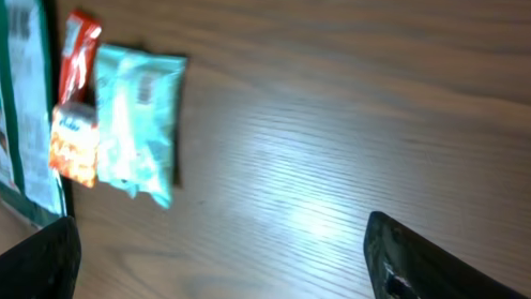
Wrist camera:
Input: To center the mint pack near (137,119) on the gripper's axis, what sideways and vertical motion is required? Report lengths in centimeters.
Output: 6.7 left and 5.1 down
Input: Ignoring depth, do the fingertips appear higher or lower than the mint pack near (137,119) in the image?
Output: lower
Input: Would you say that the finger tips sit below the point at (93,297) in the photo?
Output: no
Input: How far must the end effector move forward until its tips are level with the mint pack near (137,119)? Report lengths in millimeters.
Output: 191
